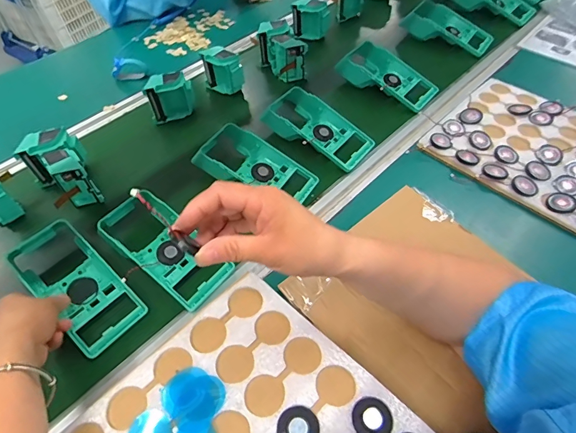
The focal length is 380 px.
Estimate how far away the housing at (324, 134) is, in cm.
64.4
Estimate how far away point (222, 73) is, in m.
0.707
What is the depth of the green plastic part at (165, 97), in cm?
68.2
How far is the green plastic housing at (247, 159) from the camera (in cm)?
57.8
